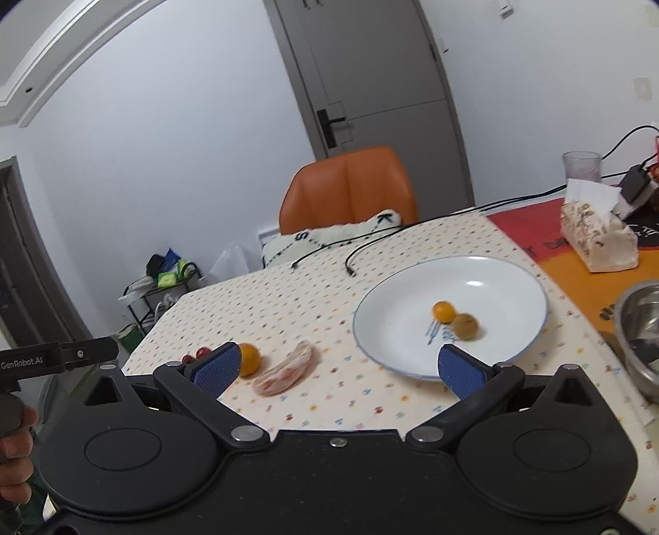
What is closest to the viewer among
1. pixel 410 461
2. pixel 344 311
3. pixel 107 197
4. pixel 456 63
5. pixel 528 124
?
pixel 410 461

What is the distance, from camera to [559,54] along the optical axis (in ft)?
1.813

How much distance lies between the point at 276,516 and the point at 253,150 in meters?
1.876

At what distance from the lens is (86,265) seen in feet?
6.507

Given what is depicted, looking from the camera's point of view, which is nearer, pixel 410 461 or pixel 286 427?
pixel 410 461

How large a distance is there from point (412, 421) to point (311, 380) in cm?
12.5

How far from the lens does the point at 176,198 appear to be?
1789 millimetres

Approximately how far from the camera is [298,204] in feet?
3.337

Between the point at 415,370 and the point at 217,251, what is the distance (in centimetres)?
190.1

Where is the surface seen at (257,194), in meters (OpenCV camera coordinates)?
(-0.495, -0.480, 1.788)

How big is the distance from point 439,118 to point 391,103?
299 mm

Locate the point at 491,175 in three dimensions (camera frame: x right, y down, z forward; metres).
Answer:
(0.797, -0.511, 1.418)

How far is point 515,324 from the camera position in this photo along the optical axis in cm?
27.1

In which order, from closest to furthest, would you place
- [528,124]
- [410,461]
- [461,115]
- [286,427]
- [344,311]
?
[410,461] → [286,427] → [344,311] → [528,124] → [461,115]

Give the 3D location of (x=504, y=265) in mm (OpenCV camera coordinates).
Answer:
(195, -9, 326)

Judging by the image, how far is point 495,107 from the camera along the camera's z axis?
3.584 ft

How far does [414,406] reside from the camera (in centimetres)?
24.7

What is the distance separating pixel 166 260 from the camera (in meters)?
1.825

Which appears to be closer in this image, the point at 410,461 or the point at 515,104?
the point at 410,461

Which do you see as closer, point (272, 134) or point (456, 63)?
point (456, 63)

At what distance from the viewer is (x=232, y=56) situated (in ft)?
4.648

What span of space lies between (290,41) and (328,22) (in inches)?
9.96

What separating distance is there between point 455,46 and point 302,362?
1643mm
